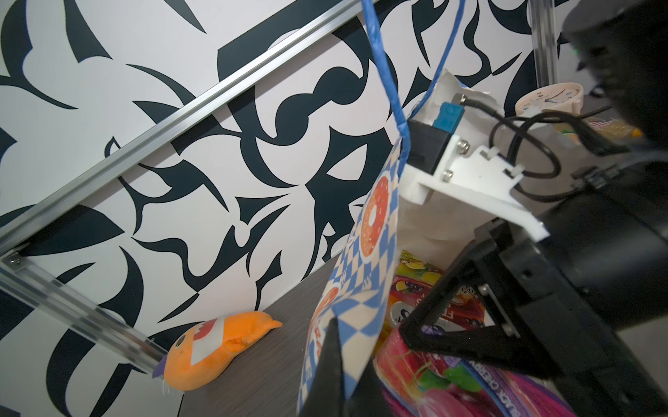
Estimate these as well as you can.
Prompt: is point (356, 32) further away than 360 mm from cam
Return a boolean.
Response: True

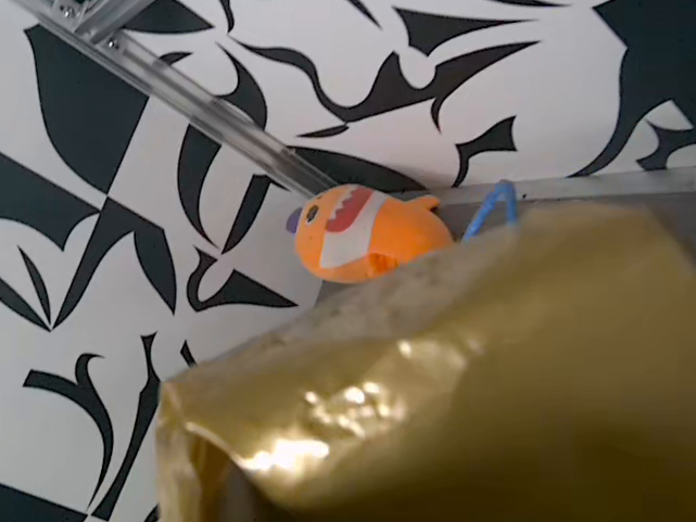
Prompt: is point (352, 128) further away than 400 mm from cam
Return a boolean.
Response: True

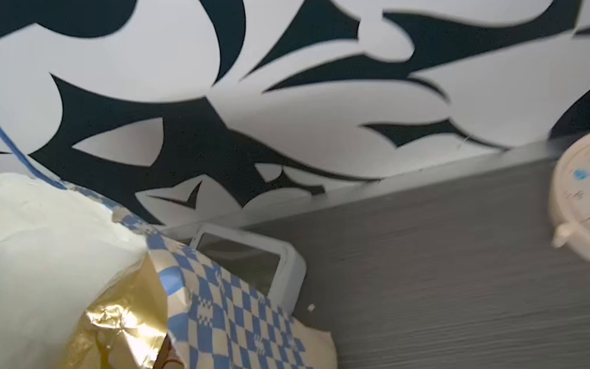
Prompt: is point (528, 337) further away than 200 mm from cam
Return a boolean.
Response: True

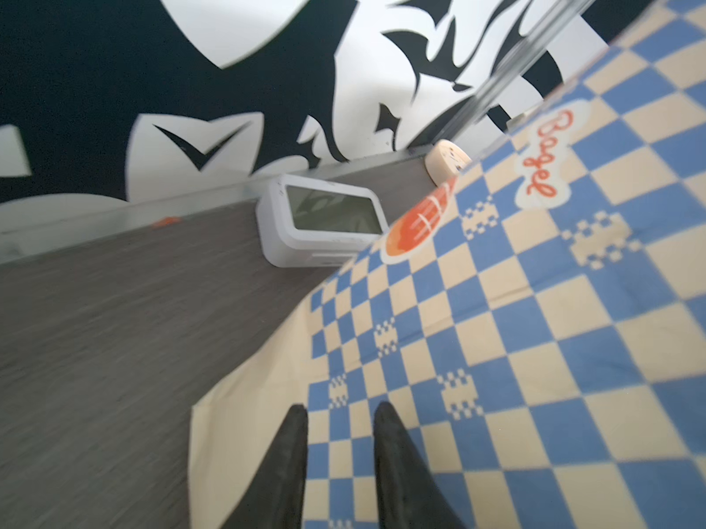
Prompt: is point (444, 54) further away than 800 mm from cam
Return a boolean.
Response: False

